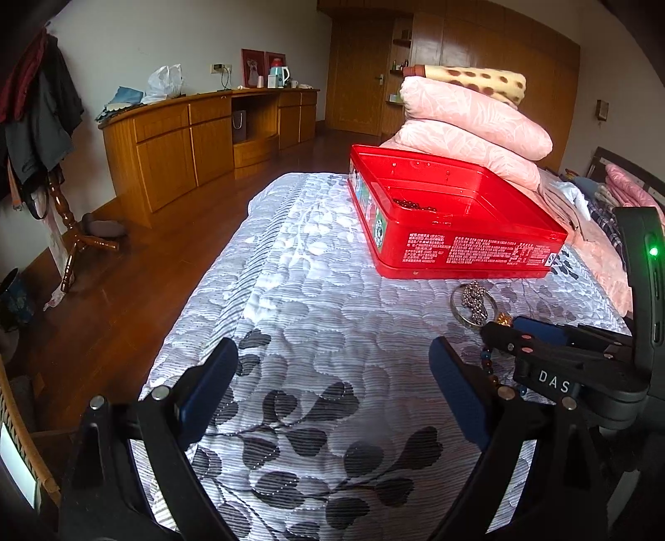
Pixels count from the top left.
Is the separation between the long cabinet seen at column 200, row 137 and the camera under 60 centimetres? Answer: No.
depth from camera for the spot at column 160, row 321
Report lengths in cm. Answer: 75.2 centimetres.
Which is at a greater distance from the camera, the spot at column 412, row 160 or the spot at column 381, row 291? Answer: The spot at column 412, row 160.
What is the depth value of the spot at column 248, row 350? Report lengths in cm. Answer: 15.8 centimetres.
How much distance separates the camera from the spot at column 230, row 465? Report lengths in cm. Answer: 9.8 centimetres.
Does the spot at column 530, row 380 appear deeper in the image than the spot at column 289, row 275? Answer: No.
